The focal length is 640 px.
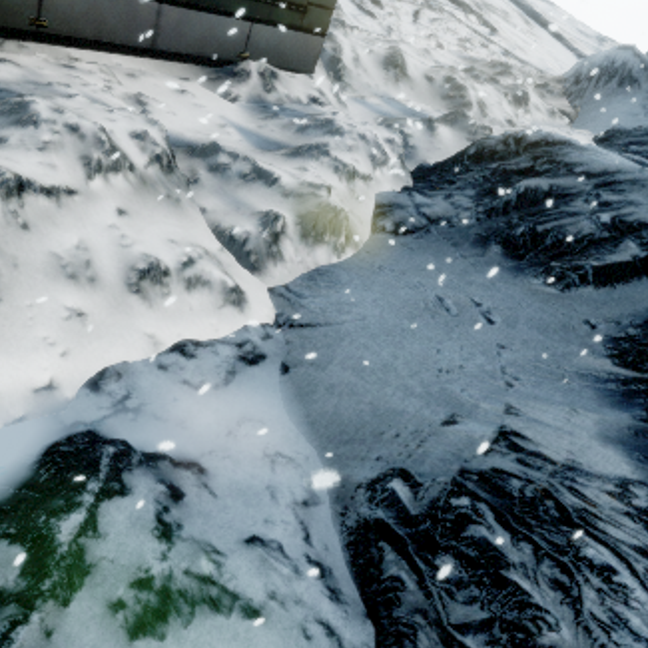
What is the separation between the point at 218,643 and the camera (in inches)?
148

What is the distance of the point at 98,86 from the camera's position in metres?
8.46

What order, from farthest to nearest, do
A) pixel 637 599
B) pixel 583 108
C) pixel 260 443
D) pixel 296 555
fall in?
1. pixel 583 108
2. pixel 260 443
3. pixel 296 555
4. pixel 637 599

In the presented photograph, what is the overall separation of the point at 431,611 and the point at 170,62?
374 inches

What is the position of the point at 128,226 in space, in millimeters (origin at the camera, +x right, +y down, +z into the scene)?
(-1996, -996, 6364)

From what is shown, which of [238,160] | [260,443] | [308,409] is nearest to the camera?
[260,443]

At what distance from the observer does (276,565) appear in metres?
4.27

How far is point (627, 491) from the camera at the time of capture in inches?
193

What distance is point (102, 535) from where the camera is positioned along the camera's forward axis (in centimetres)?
380

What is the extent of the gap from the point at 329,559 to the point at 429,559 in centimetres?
70

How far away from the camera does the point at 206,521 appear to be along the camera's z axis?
4.36m

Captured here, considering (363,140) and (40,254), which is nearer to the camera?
(40,254)

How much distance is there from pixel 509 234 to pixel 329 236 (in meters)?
2.65

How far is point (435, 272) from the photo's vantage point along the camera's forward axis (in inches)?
323

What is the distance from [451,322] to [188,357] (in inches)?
120

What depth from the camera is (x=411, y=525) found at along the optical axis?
4.68 meters

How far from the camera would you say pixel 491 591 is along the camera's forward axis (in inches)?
158

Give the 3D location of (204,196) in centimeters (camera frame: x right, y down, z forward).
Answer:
(-148, -157, 772)

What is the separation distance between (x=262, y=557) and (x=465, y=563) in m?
1.33

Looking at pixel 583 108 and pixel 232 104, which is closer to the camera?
pixel 232 104

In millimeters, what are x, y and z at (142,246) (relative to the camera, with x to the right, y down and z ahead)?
(-1811, -775, 6227)

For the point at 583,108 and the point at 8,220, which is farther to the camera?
the point at 583,108

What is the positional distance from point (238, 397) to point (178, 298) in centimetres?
122
